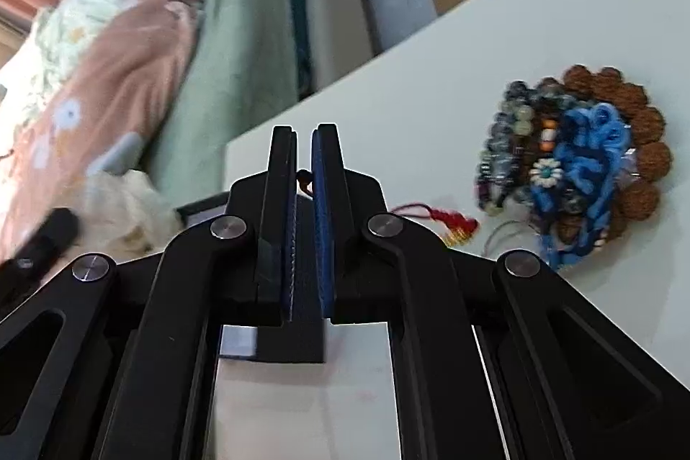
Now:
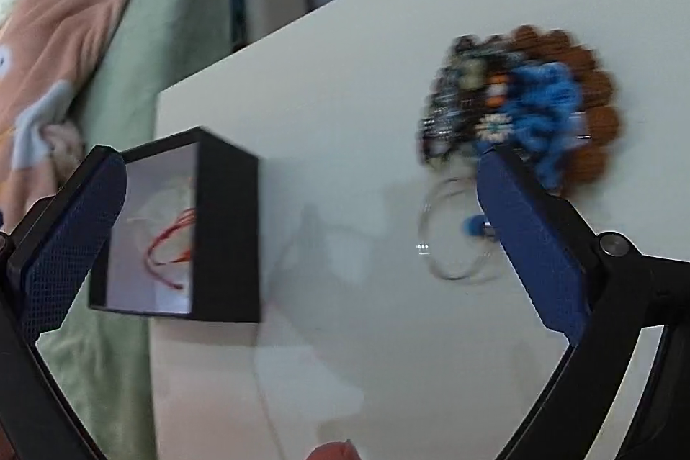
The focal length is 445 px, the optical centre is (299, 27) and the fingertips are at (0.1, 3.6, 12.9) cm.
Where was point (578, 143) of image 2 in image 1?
[629, 181]
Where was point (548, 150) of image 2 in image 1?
[598, 192]
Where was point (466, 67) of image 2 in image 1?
[518, 113]
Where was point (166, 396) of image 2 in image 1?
[230, 435]
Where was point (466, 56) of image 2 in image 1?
[520, 101]
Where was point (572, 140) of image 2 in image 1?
[623, 179]
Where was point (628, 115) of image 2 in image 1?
[679, 149]
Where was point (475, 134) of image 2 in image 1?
[529, 179]
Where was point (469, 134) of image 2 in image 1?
[524, 179]
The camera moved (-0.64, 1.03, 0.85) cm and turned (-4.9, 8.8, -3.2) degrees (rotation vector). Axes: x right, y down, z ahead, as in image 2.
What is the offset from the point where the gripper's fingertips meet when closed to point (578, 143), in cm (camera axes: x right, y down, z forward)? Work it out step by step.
Same point in image 1: (629, 181)
Lens distortion: too large to triangulate
Estimated depth ≈ 15.9 cm
Right of the camera ≈ 12.0 cm
Down from the camera ≈ 5.0 cm
Offset = (right, down, depth) − fingertips = (12.0, 5.0, 15.9) − (0.1, 3.6, 12.9) = (11.9, 1.4, 3.0) cm
Is that point where the fingertips would close? no
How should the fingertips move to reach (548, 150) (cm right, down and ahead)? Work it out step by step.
Same point in image 1: (598, 192)
Lens distortion: too large to triangulate
Estimated depth ≈ 16.0 cm
Right of the camera ≈ 10.4 cm
Down from the camera ≈ 5.1 cm
Offset = (right, down, depth) − fingertips = (10.4, 5.1, 16.0) − (0.1, 3.6, 12.9) = (10.3, 1.5, 3.1) cm
Is that point where the fingertips would close? no
